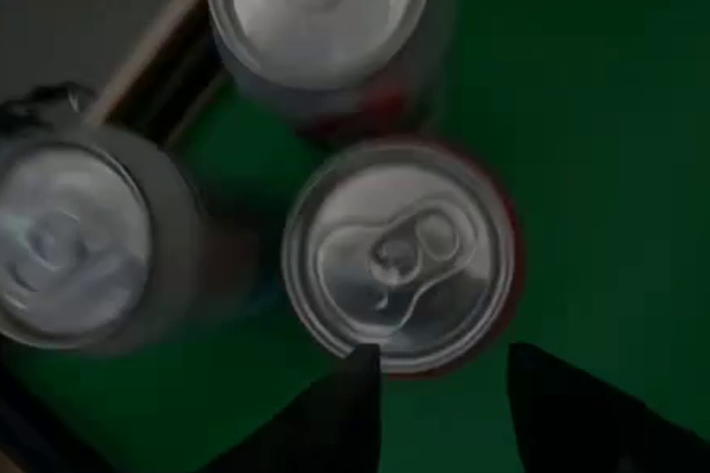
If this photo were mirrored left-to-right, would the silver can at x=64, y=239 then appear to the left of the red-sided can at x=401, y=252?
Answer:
no
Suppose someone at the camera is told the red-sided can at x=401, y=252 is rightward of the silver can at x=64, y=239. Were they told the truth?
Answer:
yes
